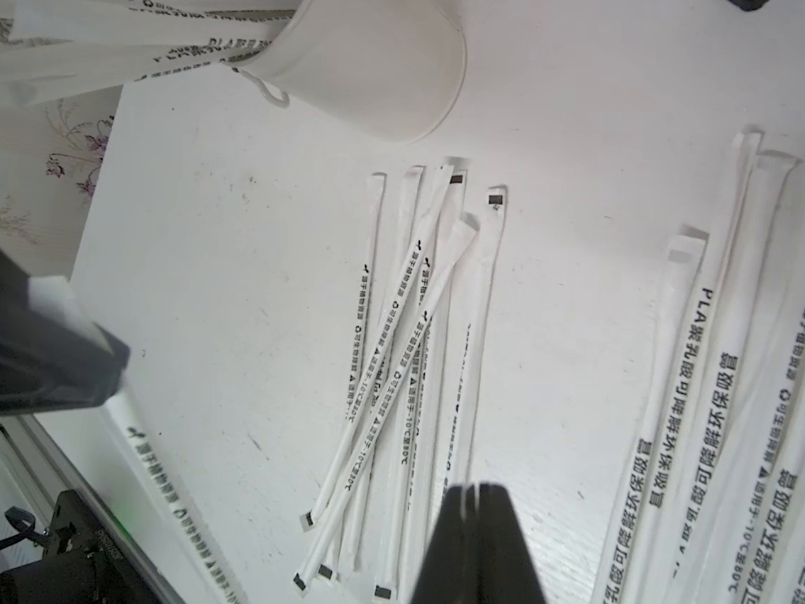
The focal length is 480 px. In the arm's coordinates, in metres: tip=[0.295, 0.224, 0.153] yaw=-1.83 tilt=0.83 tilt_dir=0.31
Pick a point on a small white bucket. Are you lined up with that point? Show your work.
Small white bucket: pixel (370, 51)
Spot straight below the gripper: (635, 420)
Offset right in the image ≈ -0.102 m
Offset up in the image ≈ 0.164 m
Image right, in the arm's axes = (cos(yaw), sin(yaw)) = (cos(-1.83), sin(-1.83)) = (-0.256, -0.967)
Image up, in the arm's axes = (-sin(yaw), cos(yaw)) = (0.967, -0.256)
Move = offset right × image right + offset up × image up = -0.102 × (-0.256, -0.967) + 0.164 × (0.967, -0.256) = (0.185, 0.057) m
New position = tip + move = (0.295, 0.224) + (0.185, 0.057) = (0.480, 0.281) m
Distance to move = √(0.185² + 0.057²) = 0.194 m
Lined up (within 0.02 m)? 0.194 ≥ 0.02, so no
